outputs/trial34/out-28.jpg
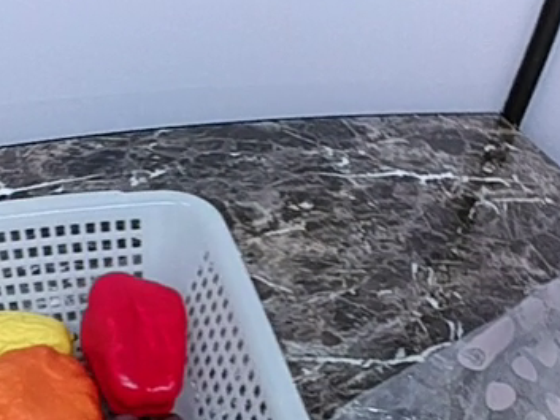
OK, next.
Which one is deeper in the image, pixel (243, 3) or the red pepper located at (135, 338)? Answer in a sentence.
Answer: It's pixel (243, 3).
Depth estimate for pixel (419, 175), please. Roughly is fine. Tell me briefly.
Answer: 26 in from the camera.
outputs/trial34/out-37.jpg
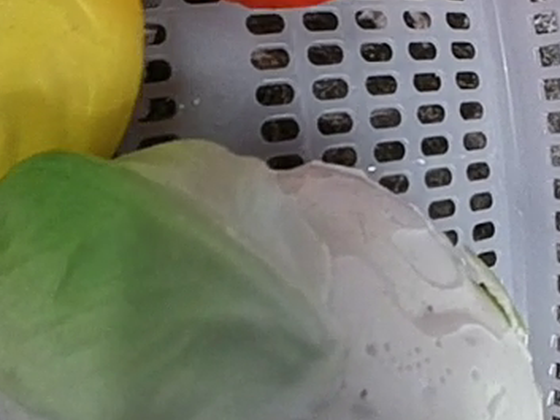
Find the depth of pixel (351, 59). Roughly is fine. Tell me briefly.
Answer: About 6 in from the camera.
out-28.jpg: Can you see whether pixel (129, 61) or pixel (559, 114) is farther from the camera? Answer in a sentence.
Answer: Pixel (559, 114), it's more distant.
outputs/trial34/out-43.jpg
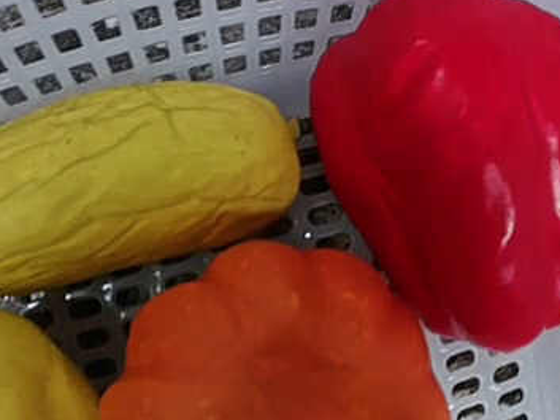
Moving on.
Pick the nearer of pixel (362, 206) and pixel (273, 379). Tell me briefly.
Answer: Pixel (273, 379), it seems.
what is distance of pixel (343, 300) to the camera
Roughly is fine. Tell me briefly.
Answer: About 4 in.
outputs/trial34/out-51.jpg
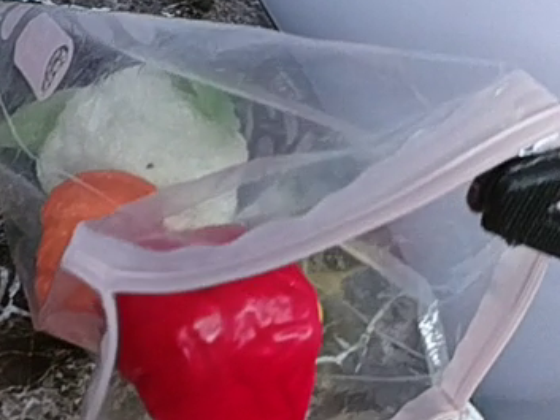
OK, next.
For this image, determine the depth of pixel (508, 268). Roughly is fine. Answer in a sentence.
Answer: Its depth is about 6 in.
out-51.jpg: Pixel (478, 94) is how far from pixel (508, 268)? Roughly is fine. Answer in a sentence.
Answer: It comes to 3 in.
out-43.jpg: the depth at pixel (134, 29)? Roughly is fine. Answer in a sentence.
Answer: It's 5 in away.
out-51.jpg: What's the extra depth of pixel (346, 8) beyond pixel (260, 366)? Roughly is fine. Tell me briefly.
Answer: 19 in more distance.
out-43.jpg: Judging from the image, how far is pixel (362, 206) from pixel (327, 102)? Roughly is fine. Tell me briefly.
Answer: Looks like 1 in.
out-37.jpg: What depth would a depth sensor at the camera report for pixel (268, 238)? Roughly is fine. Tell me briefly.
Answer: 3 in from the camera.
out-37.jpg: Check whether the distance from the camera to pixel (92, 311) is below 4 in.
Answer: yep
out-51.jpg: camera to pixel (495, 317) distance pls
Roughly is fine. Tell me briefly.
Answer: About 6 in.
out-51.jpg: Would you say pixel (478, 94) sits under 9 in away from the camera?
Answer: yep
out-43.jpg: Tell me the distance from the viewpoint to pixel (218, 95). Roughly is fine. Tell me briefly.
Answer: Maybe 5 in.
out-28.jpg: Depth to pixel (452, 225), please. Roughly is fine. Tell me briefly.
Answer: About 23 in.
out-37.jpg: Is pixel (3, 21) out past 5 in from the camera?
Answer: nope
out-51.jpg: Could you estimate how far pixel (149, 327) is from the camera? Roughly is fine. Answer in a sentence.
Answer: It's roughly 6 in from the lens.
